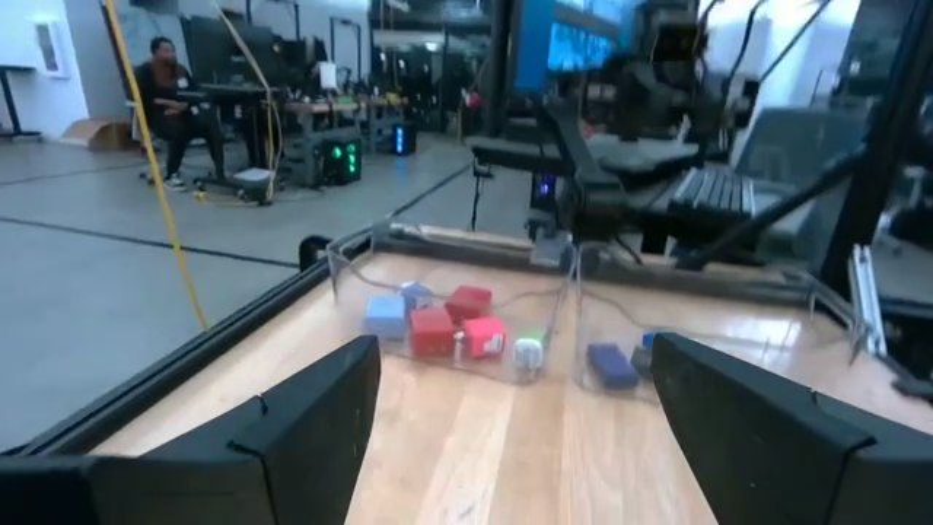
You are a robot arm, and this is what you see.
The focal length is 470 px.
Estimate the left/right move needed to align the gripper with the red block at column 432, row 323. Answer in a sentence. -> My estimate is 5.1 cm left.
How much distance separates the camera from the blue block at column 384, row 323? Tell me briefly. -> Close to 49.3 cm.
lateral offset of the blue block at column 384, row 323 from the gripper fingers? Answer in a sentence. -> It's 10.1 cm left.
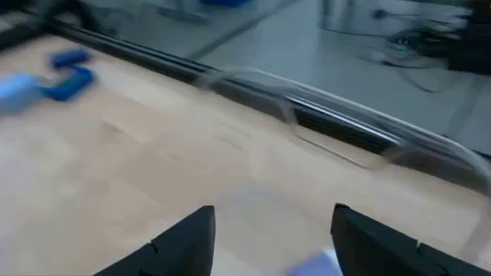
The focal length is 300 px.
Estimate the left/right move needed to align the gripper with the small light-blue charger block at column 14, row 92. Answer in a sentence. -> My estimate is 29.9 cm left.
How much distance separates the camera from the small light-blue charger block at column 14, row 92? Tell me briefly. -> Close to 37.0 cm.
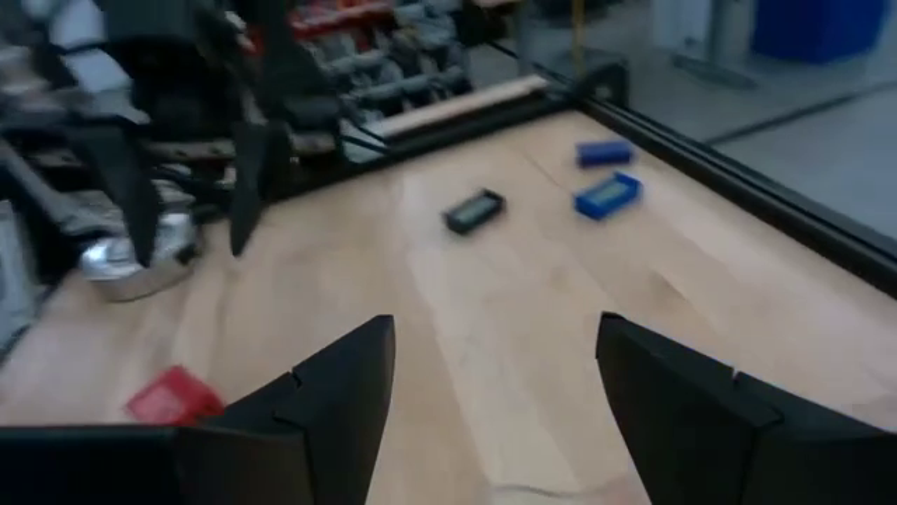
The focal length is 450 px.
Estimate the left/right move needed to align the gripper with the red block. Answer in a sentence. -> My estimate is 21.1 cm left.
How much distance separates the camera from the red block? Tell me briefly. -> Close to 32.6 cm.
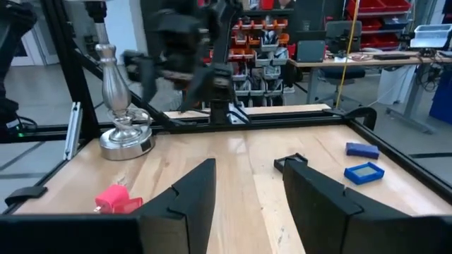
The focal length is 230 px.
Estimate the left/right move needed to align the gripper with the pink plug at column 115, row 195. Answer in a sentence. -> My estimate is 18.8 cm left.
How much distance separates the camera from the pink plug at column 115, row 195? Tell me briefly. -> Close to 35.9 cm.
